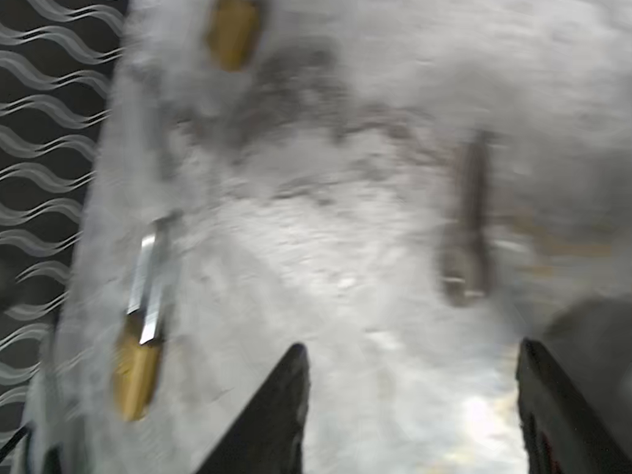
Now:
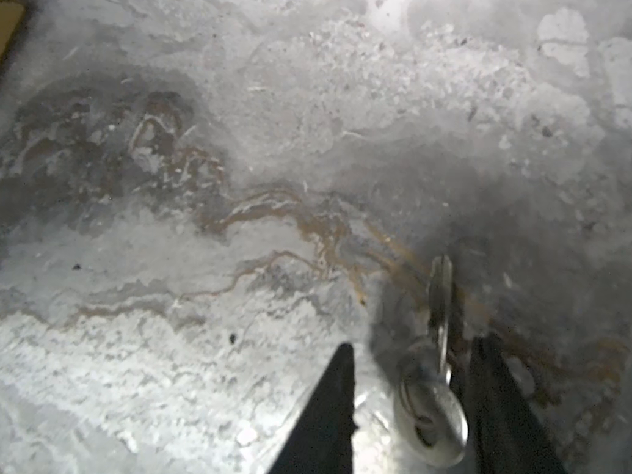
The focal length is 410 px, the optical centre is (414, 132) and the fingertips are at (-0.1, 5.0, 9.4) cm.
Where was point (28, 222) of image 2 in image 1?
[254, 142]
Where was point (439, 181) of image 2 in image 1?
[477, 91]
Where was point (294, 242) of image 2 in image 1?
[382, 146]
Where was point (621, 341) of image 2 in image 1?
[612, 222]
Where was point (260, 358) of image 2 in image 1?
[358, 229]
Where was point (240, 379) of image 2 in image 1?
[346, 243]
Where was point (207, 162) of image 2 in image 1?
[339, 94]
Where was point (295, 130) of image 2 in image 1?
[388, 65]
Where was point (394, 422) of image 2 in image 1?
[433, 281]
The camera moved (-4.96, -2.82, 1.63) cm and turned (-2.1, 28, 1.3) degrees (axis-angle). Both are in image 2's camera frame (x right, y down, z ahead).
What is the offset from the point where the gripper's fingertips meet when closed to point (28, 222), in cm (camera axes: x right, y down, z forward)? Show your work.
Same point in image 1: (254, 142)
Lens distortion: small
Corrected for the turn = (254, 142) rotated by (2.1, -28, -1.3) degrees = (-62, 136)
Parallax in x = -62 - 28 = -90 px
Pixels from centre = -62 - 414 = -476 px
Depth = (focal length · move right - pixels from centre · move ahead) / parallax = (410 · (-4.96) - (-476) · 1.63) / (-90) = (-2033.6 - (-775.88)) / (-90) = -1257.72 / (-90) = 14.0 cm
Right of the camera ≈ -13.2 cm
Down from the camera ≈ 2.9 cm
Offset = (right, down, depth) - fingertips = (-13.2, 2.9, 14.0) - (-0.1, 5.0, 9.4) = (-13.1, -2.1, 4.6) cm
Would closing now pinch that exact spot? no
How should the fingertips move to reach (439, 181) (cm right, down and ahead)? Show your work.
Same point in image 1: (477, 91)
Lens distortion: small
Corrected for the turn = (477, 91) rotated by (2.1, -28, -1.3) degrees = (269, 74)
Parallax in x = 269 - 439 = -170 px
Pixels from centre = 269 - 414 = -145 px
Depth = (focal length · move right - pixels from centre · move ahead) / parallax = (410 · (-4.96) - (-145) · 1.63) / (-170) = (-2033.6 - (-236.35)) / (-170) = -1797.25 / (-170) = 10.6 cm
Right of the camera = (x - centre x) · depth / focal length = (439 - 414) · 10.6 / 410 = 0.6 cm
Down from the camera = (y - centre y) · depth / focal length = (181 - 132) · 10.6 / 410 = 1.3 cm
Offset = (right, down, depth) - fingertips = (0.6, 1.3, 10.6) - (-0.1, 5.0, 9.4) = (0.7, -3.7, 1.2) cm
Would closing now pinch that exact spot? no
